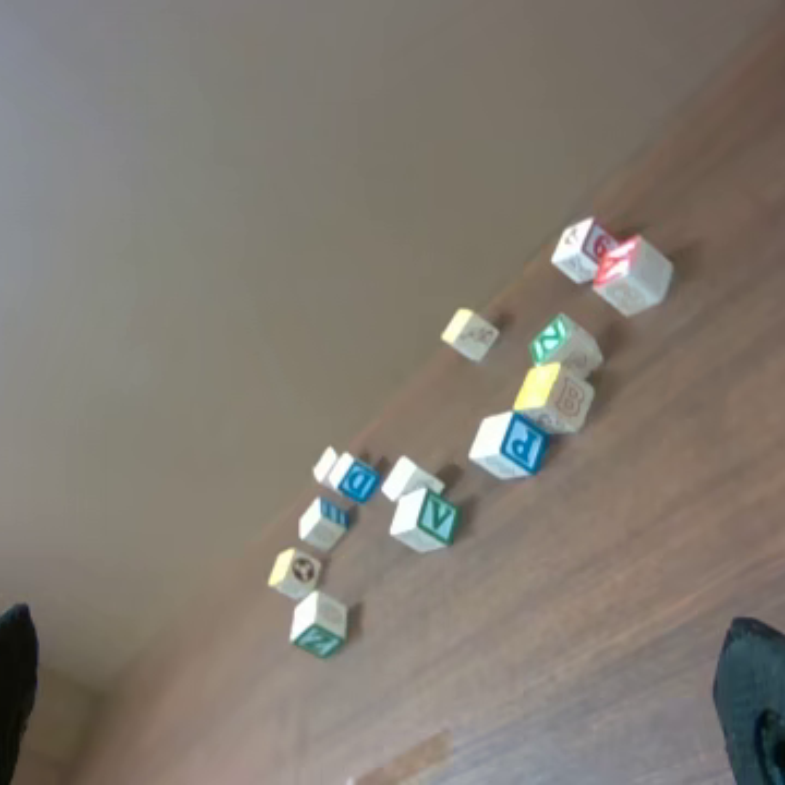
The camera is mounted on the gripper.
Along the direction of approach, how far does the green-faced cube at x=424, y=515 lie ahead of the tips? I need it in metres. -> 0.312m
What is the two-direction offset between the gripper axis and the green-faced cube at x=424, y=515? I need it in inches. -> right 1.1in / down 7.6in
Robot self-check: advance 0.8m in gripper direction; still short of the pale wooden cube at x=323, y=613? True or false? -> false
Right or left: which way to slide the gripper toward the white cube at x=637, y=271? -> right
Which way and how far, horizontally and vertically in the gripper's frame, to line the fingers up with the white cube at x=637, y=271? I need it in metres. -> right 0.149m / down 0.036m
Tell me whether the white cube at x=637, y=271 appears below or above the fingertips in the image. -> above
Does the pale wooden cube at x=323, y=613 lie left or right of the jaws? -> left
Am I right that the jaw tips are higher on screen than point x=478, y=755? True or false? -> true
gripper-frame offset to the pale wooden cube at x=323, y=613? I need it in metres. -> left 0.041m / down 0.287m / forward 0.325m
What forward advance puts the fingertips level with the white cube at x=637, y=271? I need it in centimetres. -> 33.2cm
